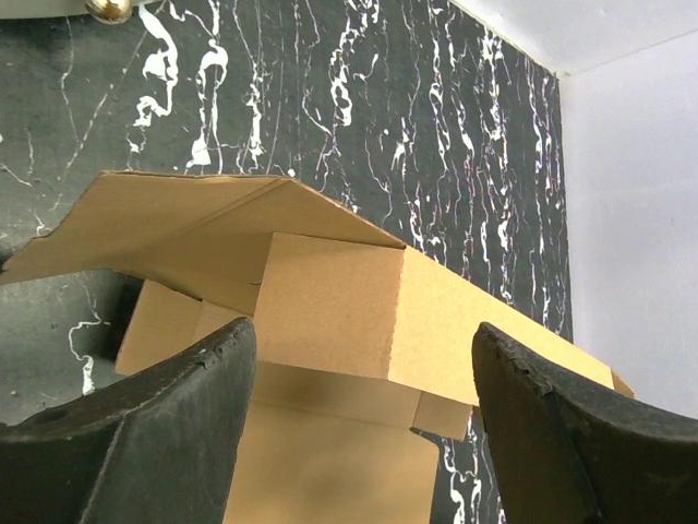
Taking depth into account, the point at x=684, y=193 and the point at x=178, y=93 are 76 cm apart.
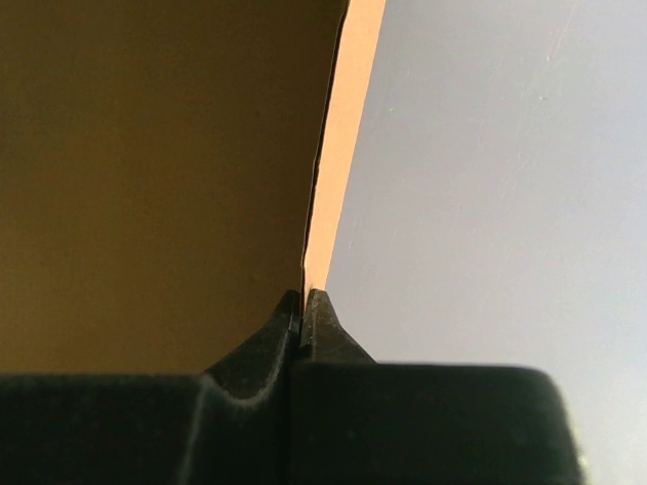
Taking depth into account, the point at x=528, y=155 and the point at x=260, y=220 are 44 cm apart.
